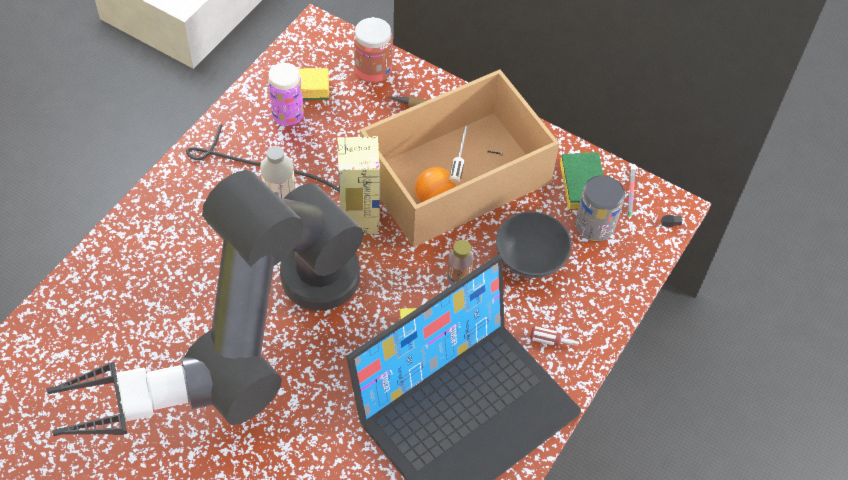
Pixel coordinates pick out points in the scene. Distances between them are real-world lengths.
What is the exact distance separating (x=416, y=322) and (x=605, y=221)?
1.468 feet

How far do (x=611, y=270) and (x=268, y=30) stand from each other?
5.738 ft

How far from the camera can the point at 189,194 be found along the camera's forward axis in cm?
220.3

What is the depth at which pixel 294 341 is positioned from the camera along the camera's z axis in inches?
80.37

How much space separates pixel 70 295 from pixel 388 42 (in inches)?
29.82

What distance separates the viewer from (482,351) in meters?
2.029

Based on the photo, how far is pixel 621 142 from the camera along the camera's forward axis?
9.175 ft

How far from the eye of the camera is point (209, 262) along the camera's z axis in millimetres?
2123

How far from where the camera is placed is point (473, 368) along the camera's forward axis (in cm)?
201.1

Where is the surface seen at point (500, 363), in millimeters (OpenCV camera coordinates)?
(129, 209, 2017)

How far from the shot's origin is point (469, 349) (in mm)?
2028

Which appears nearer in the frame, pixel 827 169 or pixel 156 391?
pixel 156 391

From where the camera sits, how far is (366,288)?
6.905 ft

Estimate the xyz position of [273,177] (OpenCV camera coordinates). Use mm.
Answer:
(-267, -111, 2113)

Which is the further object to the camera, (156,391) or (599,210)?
(599,210)

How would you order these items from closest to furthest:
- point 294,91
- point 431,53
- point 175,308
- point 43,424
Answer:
point 43,424
point 175,308
point 294,91
point 431,53

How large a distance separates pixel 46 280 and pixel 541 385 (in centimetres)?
88.0

